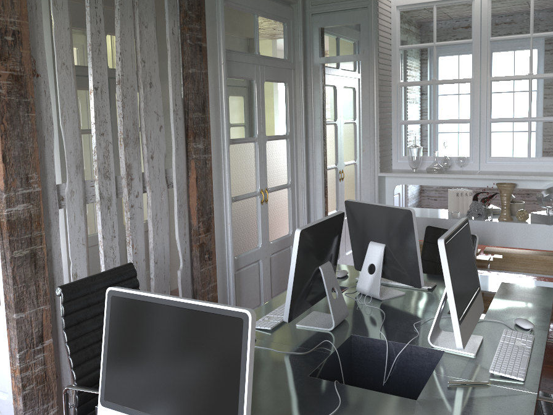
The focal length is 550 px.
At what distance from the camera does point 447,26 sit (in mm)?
4387

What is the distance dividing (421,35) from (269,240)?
2.13 metres

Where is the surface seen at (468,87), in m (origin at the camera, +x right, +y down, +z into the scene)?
(1.56, -0.98, 4.38)

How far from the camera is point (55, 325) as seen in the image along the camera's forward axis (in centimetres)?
262

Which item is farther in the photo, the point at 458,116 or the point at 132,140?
the point at 458,116

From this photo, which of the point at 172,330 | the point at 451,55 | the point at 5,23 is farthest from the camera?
the point at 451,55

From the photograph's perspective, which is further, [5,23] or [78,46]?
[78,46]

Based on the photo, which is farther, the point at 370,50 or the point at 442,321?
the point at 370,50

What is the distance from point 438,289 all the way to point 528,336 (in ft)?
2.28

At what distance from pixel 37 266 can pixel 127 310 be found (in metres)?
1.16

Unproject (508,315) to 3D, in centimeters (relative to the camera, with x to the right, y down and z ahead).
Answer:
(108, 50, 256)

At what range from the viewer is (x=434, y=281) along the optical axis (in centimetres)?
310

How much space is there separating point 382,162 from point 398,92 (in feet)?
2.11

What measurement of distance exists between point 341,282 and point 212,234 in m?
0.95

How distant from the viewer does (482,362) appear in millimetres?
2095

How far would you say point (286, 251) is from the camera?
4633mm

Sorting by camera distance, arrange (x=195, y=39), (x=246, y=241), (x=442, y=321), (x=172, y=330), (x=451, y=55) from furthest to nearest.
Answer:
(x=451, y=55) → (x=246, y=241) → (x=195, y=39) → (x=442, y=321) → (x=172, y=330)

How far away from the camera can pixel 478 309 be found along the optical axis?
2337mm

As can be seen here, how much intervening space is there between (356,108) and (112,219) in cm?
360

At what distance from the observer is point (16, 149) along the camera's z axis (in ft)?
7.67

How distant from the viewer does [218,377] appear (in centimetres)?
137

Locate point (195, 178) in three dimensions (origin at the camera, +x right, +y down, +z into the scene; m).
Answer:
(-0.51, -0.18, 3.42)

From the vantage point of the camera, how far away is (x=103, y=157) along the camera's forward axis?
2814mm
